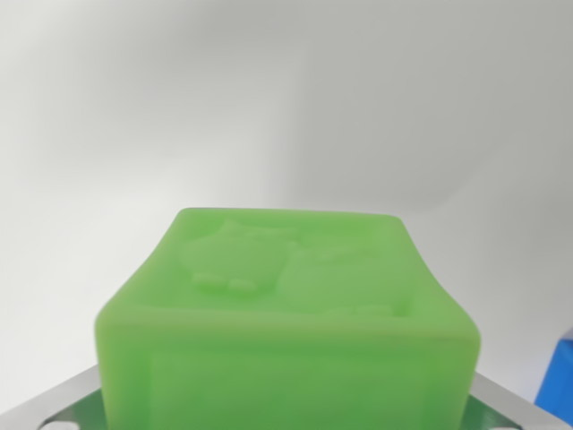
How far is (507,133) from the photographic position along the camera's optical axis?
0.164 meters

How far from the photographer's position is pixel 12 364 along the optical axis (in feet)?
0.645

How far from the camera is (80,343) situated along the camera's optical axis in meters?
0.193

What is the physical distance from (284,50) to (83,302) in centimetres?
12.8

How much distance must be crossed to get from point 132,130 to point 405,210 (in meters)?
0.105

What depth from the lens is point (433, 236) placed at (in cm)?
17.6

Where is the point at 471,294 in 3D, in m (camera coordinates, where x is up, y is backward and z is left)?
(-0.031, -0.183, -0.071)

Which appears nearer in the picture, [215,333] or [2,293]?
[215,333]

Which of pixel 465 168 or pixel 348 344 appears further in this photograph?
pixel 465 168

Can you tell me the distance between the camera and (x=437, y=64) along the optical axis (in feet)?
0.515

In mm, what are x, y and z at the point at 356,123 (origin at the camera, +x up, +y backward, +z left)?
(34, -163, -23)

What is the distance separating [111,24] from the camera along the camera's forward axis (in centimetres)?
15.5

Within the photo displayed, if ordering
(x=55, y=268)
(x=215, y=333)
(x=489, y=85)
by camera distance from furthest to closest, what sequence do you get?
(x=55, y=268)
(x=489, y=85)
(x=215, y=333)

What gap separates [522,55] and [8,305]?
21.8 cm

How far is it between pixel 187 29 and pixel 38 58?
5.4 centimetres

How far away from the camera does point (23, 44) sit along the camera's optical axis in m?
0.157

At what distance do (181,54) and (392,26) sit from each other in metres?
0.073

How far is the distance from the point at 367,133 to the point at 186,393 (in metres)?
0.119

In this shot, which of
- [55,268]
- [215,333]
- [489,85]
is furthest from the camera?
[55,268]

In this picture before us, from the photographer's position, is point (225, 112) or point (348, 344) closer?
point (348, 344)

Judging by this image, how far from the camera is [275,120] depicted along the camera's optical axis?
6.44 inches

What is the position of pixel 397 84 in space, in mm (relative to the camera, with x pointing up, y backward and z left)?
(46, -159, -36)

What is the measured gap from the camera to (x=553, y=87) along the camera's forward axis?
0.520ft
